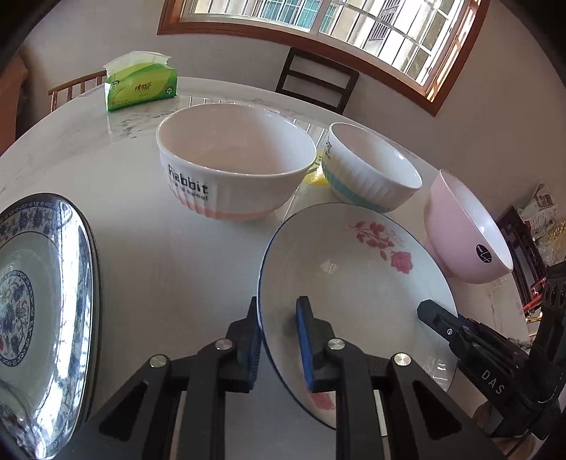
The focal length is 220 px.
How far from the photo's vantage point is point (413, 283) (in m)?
0.169

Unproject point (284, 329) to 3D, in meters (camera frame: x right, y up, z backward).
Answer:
(0.003, -0.044, -0.108)

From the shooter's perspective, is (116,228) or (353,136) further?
(353,136)

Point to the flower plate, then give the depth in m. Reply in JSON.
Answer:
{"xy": [357, 276], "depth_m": 0.166}

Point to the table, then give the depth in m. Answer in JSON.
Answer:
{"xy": [148, 255], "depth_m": 0.128}

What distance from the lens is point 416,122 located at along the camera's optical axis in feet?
2.876

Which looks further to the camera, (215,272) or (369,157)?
(369,157)

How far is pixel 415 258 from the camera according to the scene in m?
0.172

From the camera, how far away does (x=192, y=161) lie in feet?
0.525

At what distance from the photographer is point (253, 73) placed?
786mm

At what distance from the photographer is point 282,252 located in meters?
0.134

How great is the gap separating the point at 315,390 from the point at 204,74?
119.9 centimetres

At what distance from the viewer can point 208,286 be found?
5.09 inches

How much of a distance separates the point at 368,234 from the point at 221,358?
0.155m

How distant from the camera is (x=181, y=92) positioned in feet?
1.057

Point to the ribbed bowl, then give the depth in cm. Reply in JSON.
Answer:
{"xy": [371, 170], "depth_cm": 16.0}

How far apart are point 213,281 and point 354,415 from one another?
0.365 ft

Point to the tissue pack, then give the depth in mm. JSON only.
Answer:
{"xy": [141, 84], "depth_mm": 232}

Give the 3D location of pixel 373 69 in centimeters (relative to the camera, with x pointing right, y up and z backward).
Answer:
(44.6, 83.1, -71.0)

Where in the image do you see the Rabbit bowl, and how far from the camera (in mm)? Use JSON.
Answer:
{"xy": [233, 163], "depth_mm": 186}

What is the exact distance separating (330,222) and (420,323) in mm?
120

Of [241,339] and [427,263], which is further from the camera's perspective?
[427,263]

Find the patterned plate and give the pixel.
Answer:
(38, 304)
